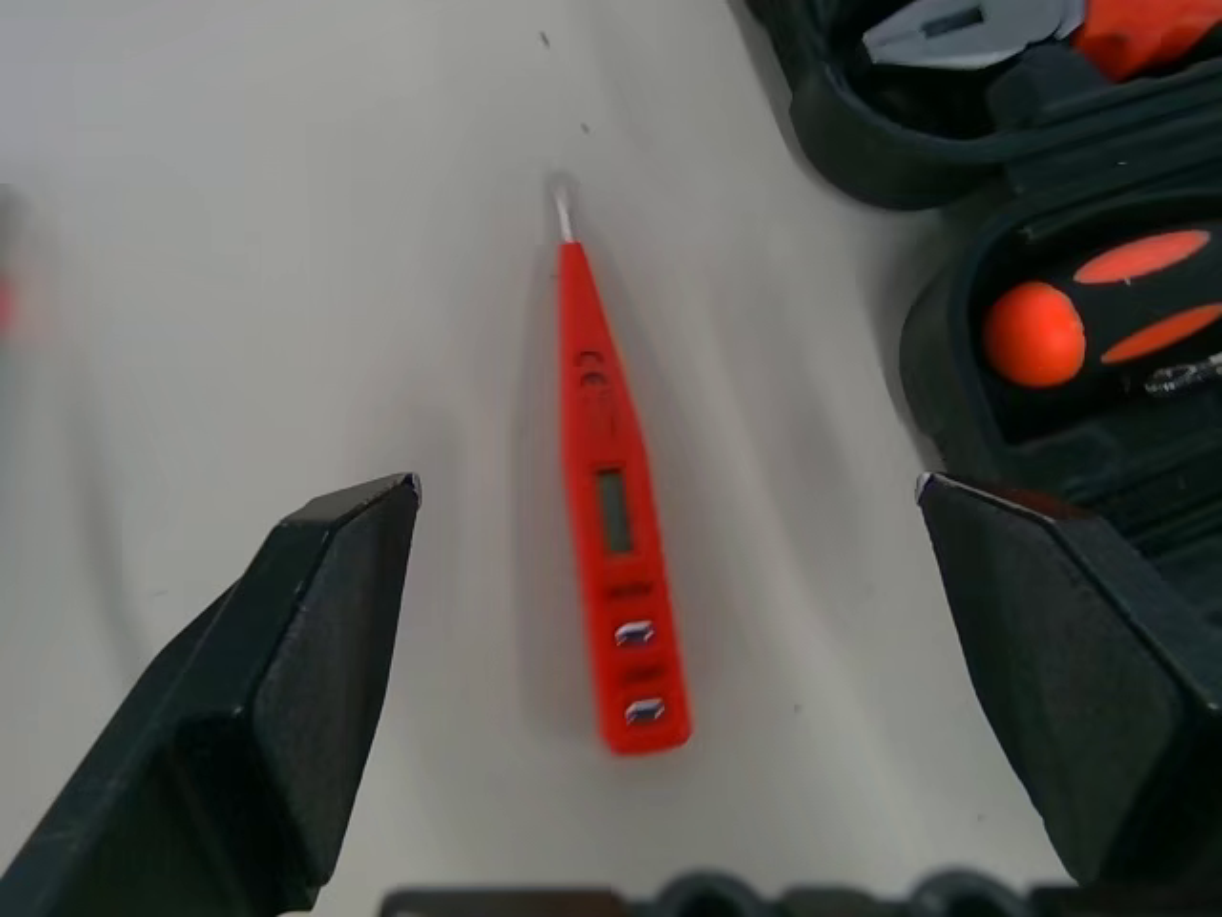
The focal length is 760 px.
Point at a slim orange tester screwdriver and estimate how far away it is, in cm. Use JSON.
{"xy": [608, 512], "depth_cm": 14.6}
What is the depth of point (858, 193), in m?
0.166
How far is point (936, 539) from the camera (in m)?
0.101
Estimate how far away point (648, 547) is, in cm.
14.5
